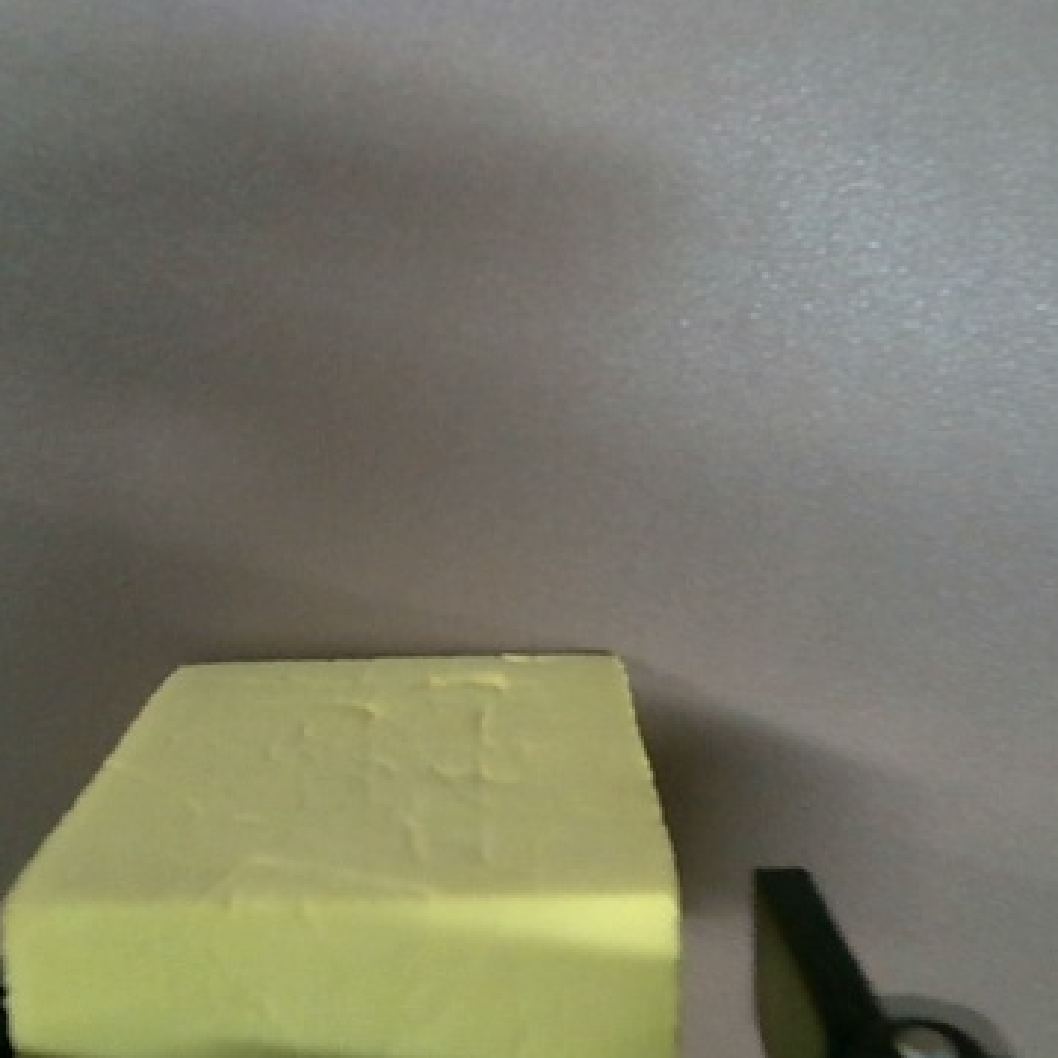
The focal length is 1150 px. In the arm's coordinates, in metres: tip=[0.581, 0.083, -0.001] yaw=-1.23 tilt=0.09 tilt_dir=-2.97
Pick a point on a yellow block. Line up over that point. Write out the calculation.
Yellow block: at (344, 932)
Going straight down, the gripper lands at: (449, 887)
Offset right in the image: about -0.004 m
Offset up in the image: about 0.033 m, ignoring height (the point only appears below the landing spot because of the viewpoint)
Image right, in the arm's axes = (cos(yaw), sin(yaw)) = (cos(-1.23), sin(-1.23)) = (0.334, -0.942)
Image up, in the arm's axes = (-sin(yaw), cos(yaw)) = (0.942, 0.334)
Move = offset right * image right + offset up * image up = -0.004 * (0.334, -0.942) + 0.033 * (0.942, 0.334) = (0.030, 0.015) m
Goal = tip + move = (0.581, 0.083) + (0.030, 0.015) = (0.611, 0.098) m
Length of the move = sqrt(0.030^2 + 0.015^2) = 0.034 m
Lined up before the move (within 0.02 m)? 0.034 >= 0.02, so no
